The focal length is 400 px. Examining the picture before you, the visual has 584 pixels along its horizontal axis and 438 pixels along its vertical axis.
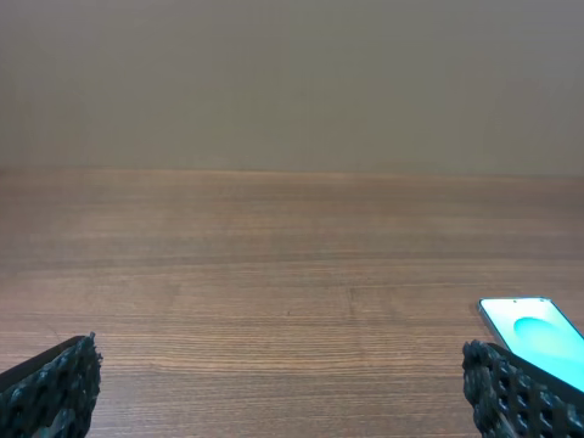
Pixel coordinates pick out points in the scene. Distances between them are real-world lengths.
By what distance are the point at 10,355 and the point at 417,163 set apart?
57.4 cm

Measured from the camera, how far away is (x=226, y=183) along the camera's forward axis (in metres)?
0.594

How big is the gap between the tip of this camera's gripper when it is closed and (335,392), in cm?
21.5

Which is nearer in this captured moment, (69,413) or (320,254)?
(69,413)

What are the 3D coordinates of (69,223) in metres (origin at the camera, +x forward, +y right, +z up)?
(0.481, -0.273, -0.005)

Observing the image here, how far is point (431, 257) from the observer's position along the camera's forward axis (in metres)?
0.439

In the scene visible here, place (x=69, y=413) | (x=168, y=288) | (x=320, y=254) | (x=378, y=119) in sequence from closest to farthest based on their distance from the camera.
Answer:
(x=69, y=413)
(x=168, y=288)
(x=320, y=254)
(x=378, y=119)

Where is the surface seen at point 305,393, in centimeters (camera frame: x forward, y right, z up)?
(28.5, 1.0, -12.6)

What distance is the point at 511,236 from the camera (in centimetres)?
48.3

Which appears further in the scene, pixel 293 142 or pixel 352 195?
pixel 293 142

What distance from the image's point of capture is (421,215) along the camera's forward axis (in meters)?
0.523

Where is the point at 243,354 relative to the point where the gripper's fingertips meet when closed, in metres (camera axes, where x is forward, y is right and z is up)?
(0.219, -0.037, -0.074)

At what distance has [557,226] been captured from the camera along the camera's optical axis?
508 millimetres

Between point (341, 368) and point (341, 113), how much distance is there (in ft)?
1.311

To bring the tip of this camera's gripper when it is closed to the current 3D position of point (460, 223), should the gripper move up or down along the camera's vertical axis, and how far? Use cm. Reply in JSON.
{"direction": "up", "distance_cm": 2.9}

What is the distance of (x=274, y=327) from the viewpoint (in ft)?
1.115

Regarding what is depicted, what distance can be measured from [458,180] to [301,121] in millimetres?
266

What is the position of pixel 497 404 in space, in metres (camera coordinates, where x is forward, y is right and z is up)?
(0.086, 0.045, -0.041)

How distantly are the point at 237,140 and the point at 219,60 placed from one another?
0.119 m

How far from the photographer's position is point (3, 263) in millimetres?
409

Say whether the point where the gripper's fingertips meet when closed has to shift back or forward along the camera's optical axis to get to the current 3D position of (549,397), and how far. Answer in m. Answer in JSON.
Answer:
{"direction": "back", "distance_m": 0.026}

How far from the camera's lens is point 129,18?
0.523 meters

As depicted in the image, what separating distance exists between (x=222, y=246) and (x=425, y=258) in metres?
0.227

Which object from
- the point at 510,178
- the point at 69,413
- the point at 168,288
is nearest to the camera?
the point at 69,413

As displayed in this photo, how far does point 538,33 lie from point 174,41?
50.3 centimetres

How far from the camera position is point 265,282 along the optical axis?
1.289ft

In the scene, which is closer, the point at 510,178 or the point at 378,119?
the point at 378,119
